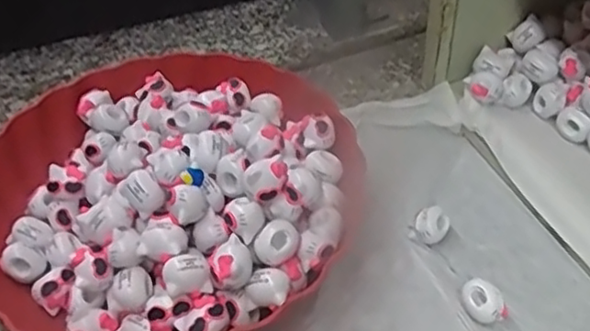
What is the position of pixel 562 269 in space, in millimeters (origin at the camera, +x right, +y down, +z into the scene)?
(165, 64, 399)

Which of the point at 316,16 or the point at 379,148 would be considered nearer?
the point at 379,148

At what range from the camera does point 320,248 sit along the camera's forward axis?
1.184 ft

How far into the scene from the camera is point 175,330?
350 mm

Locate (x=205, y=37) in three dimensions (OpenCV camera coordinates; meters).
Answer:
(-0.080, -0.115, 0.586)

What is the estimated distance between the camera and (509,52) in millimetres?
489

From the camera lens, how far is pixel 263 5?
2.007 feet

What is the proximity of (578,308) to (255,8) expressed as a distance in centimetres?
38.4

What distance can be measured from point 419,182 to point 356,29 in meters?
0.184

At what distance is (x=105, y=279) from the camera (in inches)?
14.50

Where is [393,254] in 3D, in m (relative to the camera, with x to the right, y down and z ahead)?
(0.061, 0.055, 0.403)

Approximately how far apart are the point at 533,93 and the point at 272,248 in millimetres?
235

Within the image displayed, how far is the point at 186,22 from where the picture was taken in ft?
1.970

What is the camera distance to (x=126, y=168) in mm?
395

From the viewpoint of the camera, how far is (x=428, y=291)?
1.271 ft

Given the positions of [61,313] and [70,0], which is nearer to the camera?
[61,313]

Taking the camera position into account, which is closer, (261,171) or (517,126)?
(261,171)

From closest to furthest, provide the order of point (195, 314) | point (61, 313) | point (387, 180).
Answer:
1. point (195, 314)
2. point (61, 313)
3. point (387, 180)

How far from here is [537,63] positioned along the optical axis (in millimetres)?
462

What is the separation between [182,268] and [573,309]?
22.8 centimetres

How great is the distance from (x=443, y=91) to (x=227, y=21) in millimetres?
217

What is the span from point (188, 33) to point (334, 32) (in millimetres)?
131

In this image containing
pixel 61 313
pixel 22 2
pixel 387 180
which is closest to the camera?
pixel 61 313
